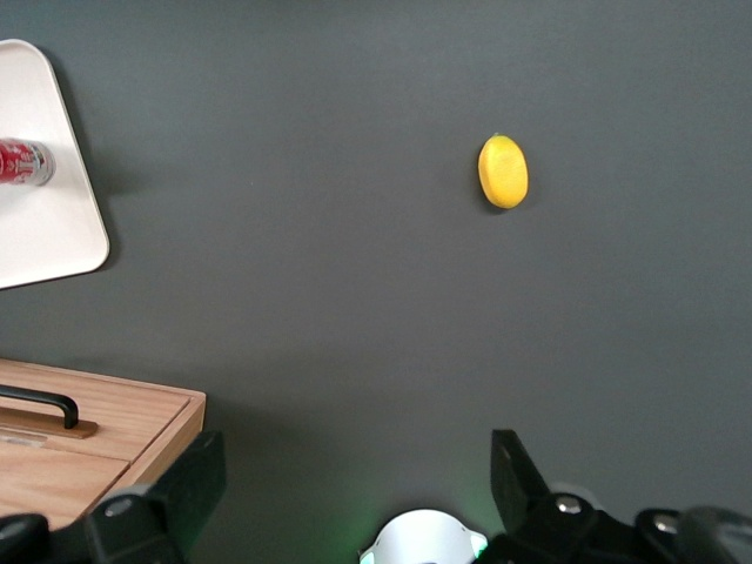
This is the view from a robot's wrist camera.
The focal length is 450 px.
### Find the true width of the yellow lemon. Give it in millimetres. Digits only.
52

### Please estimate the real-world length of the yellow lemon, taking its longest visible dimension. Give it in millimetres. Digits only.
84

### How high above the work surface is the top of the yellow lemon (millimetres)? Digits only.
39

